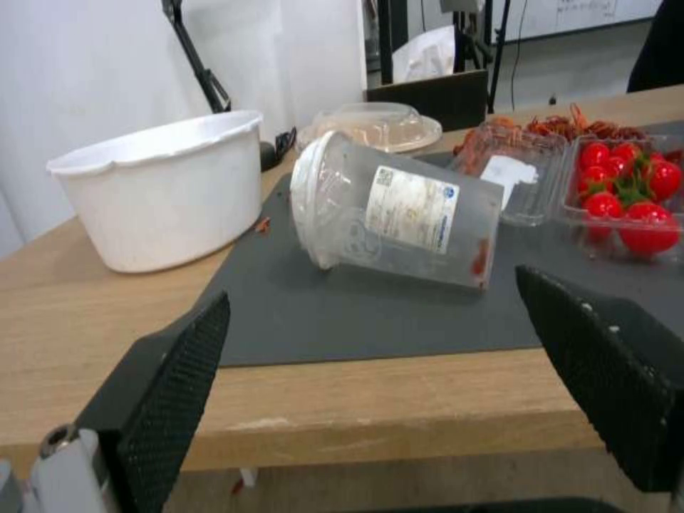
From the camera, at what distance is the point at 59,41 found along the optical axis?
75.3 centimetres

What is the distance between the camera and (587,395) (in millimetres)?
88

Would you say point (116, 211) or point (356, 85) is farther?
point (356, 85)

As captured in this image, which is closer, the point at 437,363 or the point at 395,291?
the point at 437,363

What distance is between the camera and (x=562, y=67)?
2608 mm

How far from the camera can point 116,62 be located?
760 millimetres

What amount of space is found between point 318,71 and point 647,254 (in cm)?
60.0

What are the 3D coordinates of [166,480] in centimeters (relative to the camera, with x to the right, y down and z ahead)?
(-4.0, 3.9, 8.1)

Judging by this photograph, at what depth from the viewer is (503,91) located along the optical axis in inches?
104.20

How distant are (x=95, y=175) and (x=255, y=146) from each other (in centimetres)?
15.6

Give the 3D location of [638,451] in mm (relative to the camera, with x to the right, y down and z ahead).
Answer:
(63, 30, 73)

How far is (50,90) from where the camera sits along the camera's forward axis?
78.6 centimetres

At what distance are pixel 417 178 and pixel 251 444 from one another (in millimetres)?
167

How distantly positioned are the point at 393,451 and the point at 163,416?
0.448ft

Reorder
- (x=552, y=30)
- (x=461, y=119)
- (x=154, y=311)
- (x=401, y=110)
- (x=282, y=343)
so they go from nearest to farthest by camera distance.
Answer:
(x=282, y=343) < (x=154, y=311) < (x=401, y=110) < (x=461, y=119) < (x=552, y=30)

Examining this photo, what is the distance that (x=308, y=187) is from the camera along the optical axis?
10.44 inches

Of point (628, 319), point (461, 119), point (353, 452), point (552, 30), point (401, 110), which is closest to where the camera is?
point (628, 319)

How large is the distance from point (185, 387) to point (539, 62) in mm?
3149

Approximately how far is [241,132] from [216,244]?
0.306 feet

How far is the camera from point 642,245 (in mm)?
249

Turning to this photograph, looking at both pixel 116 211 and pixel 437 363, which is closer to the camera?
pixel 437 363

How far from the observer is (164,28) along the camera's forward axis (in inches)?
28.91

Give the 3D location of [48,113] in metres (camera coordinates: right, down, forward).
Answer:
(-0.672, -0.253, 0.803)
